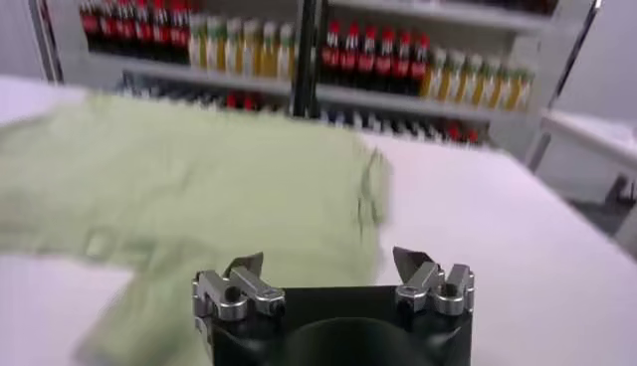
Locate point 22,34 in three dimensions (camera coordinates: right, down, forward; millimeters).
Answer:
(-1771, -919, 1935)

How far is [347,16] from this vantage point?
4.083 feet

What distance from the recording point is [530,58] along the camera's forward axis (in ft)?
4.18

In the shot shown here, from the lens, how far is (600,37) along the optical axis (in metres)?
1.72

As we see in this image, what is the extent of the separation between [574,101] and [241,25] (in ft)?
6.42

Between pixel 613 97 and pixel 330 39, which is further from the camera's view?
pixel 613 97

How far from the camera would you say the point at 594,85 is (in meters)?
1.87

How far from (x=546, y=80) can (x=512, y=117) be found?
184 mm

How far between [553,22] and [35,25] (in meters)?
2.63

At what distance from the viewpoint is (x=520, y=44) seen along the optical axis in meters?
1.26

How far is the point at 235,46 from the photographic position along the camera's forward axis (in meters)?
1.26

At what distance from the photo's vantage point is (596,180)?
2109 mm

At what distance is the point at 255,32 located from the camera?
1.25 m

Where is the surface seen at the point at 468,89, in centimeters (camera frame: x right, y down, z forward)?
(58.1, -39.5, 128.7)

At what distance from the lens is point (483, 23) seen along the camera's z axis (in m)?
1.23

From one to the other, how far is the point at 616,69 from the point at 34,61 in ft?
11.26

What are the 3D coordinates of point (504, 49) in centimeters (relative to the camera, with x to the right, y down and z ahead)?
(71.7, -54.7, 127.2)

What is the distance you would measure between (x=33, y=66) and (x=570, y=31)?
111.61 inches

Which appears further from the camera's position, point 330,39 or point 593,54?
point 593,54

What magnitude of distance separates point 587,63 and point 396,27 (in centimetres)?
130.5

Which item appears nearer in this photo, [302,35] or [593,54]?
[302,35]
